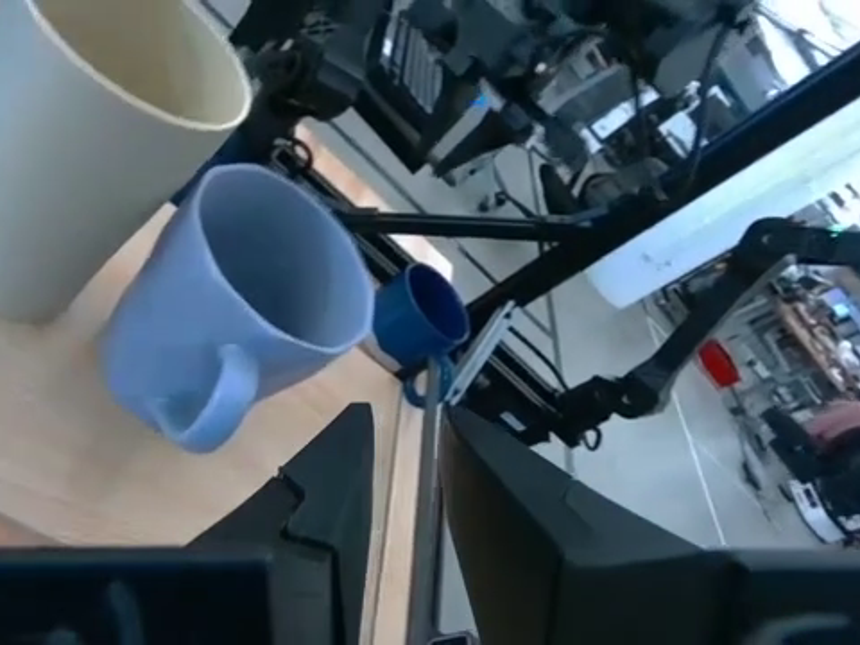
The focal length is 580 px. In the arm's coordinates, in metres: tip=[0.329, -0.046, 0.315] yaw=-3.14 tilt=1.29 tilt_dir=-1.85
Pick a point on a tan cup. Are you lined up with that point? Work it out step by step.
Tan cup: at (74, 151)
Going straight down, the gripper lands: below the image
Offset right in the image ~ -0.077 m
Offset up in the image ~ 0.099 m
Image right, in the arm's axes = (cos(yaw), sin(yaw)) = (cos(-3.14), sin(-3.14)) = (-1.000, -0.002)
Image up, in the arm's axes = (-sin(yaw), cos(yaw)) = (0.002, -1.000)
Move = offset right * image right + offset up * image up = -0.077 * (-1.000, -0.002) + 0.099 * (0.002, -1.000) = (0.077, -0.099) m
Target = tip + move = (0.329, -0.046) + (0.077, -0.099) = (0.406, -0.145) m
Distance to move = sqrt(0.077**2 + (-0.099)**2) = 0.125 m
Lined up (within 0.02 m)? 0.125 >= 0.02, so no
